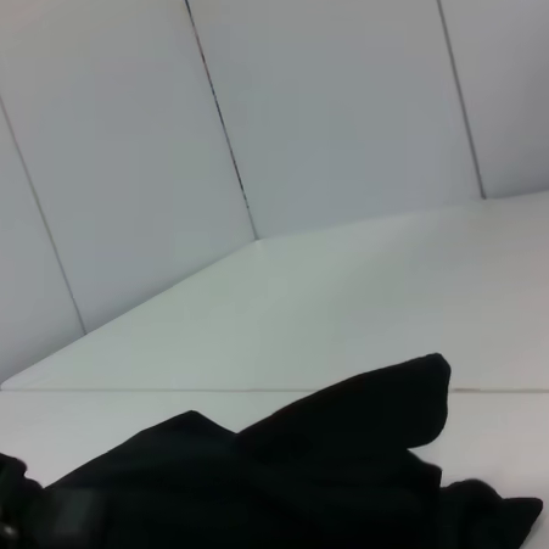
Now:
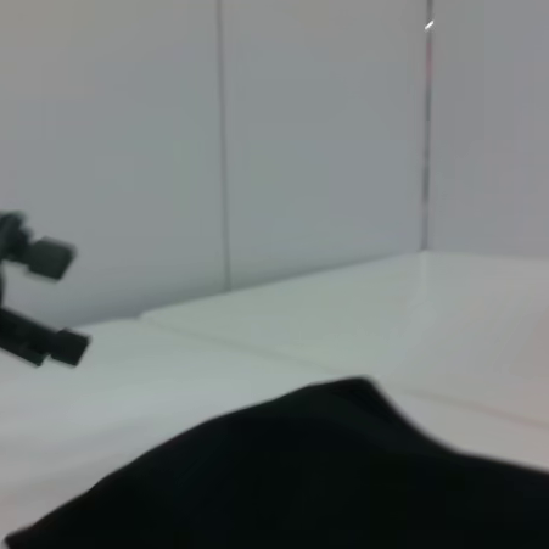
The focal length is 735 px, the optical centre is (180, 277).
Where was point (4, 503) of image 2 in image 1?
out of view
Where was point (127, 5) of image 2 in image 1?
out of view
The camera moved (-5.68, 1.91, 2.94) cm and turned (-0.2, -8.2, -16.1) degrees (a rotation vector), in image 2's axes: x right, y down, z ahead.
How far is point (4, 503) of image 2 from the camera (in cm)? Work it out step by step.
In image 1: out of view, so can't triangulate
Estimated depth ≈ 46.0 cm
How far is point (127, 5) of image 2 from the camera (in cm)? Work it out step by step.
In image 1: out of view, so can't triangulate
Estimated depth ≈ 91.1 cm
